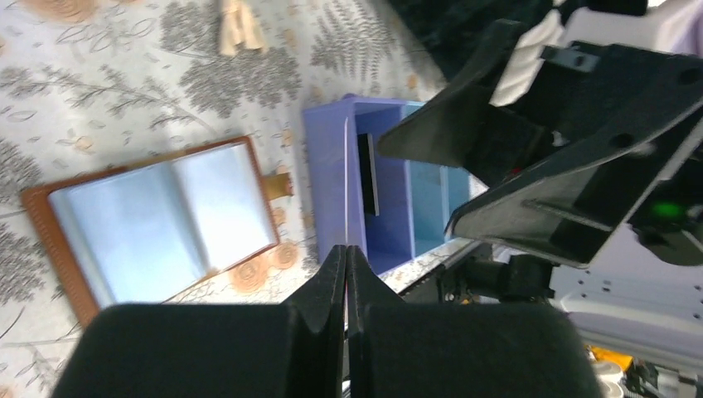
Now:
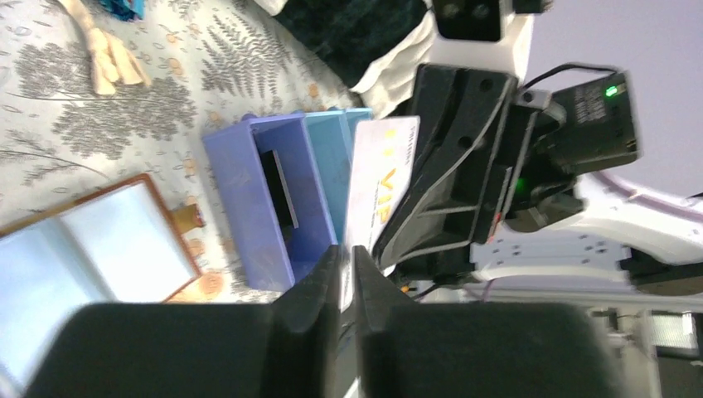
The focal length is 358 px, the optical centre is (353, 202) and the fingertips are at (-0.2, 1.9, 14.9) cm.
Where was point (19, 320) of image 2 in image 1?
[126, 250]
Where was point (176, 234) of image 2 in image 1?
[264, 199]
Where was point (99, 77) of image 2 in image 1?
[225, 38]
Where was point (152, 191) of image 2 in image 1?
[250, 154]
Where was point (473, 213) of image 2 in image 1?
[608, 234]
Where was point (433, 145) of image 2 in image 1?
[577, 135]
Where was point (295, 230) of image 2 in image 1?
[376, 217]
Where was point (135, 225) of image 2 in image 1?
[231, 183]
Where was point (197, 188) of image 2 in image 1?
[290, 159]
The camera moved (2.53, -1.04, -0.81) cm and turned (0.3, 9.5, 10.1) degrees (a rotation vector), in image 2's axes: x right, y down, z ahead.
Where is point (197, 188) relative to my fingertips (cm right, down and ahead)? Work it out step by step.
In image 1: (290, 159)
Lens distortion: small
Corrected for the turn = (290, 159) rotated by (-0.3, -9.5, -10.1) degrees = (220, 177)
Shift in x = 220 - 197 = 23 px
Pixels from centre = 220 - 353 = -133 px
Depth = (focal length * move right - pixels from centre * move ahead) / shift = (358 * 2.53 - (-133) * (-0.81)) / 23 = (905.74 - 107.73) / 23 = 798.01 / 23 = 34.7 cm
Right of the camera = (x - centre x) * depth / focal length = (197 - 353) * 34.7 / 358 = -15.1 cm
Down from the camera = (y - centre y) * depth / focal length = (188 - 202) * 34.7 / 358 = -1.4 cm
Offset = (right, down, depth) - fingertips = (-15.1, -1.4, 34.7) - (-0.2, 1.9, 14.9) = (-14.9, -3.3, 19.8) cm
Is that point where the fingertips would close? no
